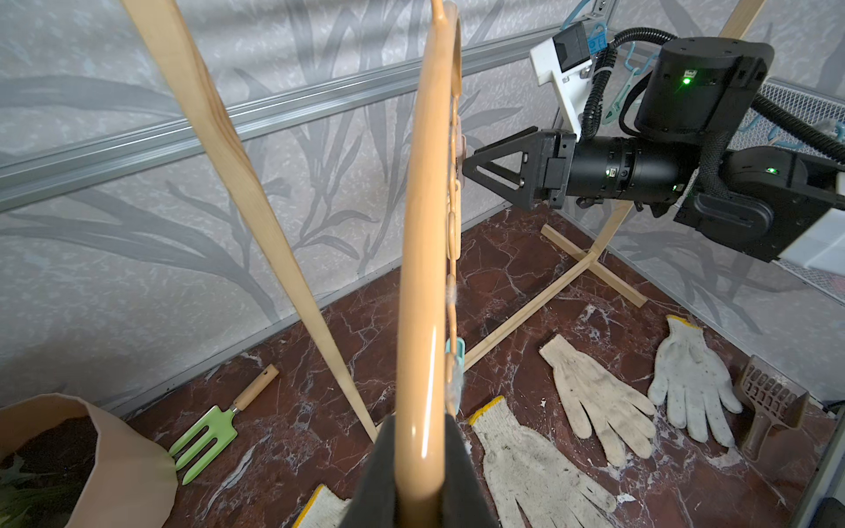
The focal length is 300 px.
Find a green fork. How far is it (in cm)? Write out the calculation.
Location: (215, 419)
Opposite edges: (211, 408), (237, 434)
Size in pixels = sqrt((237 - 211)^2 + (434 - 408)^2) = 37 px
True size ≈ 6.4 cm
Depth = focal length * true size / size in pixels = 300 * 6.4 / 37 = 51.9 cm
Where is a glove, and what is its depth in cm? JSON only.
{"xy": [614, 404], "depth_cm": 52.5}
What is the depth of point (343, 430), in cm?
50.1
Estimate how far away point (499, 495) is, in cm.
44.5
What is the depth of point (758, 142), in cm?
50.2
